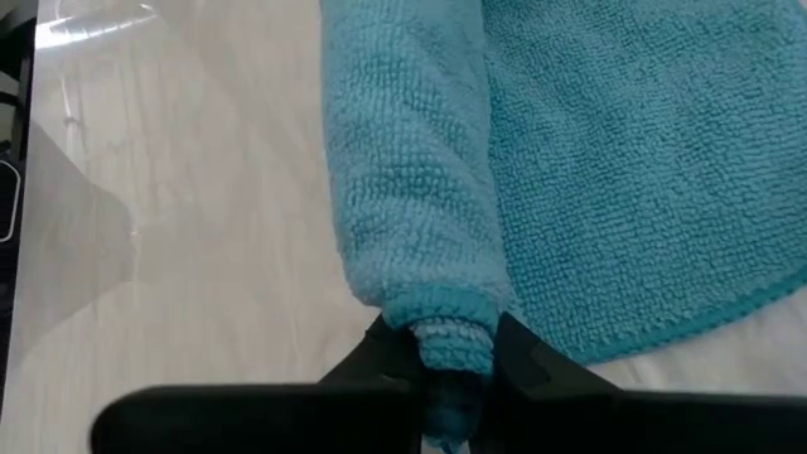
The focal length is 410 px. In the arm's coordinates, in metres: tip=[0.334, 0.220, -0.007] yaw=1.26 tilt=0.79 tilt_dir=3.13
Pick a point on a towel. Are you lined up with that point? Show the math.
Towel: at (416, 189)
Going straight down, the gripper lands at: (445, 297)
Error right in the picture ~ -0.001 m
Error up in the picture ~ 0.019 m
Picture right, in the arm's axes = (cos(yaw), sin(yaw)) = (cos(1.26), sin(1.26)) = (0.306, 0.952)
Picture up, in the arm's axes = (-sin(yaw), cos(yaw)) = (-0.952, 0.306)
Move = error right * picture right + error up * picture up = -0.001 * (0.306, 0.952) + 0.019 * (-0.952, 0.306) = (-0.018, 0.005) m
Target = tip + move = (0.334, 0.220) + (-0.018, 0.005) = (0.316, 0.225) m
Length of the move = sqrt((-0.018)**2 + 0.005**2) = 0.019 m
Lined up (within 0.02 m)? 0.019 < 0.02, so yes
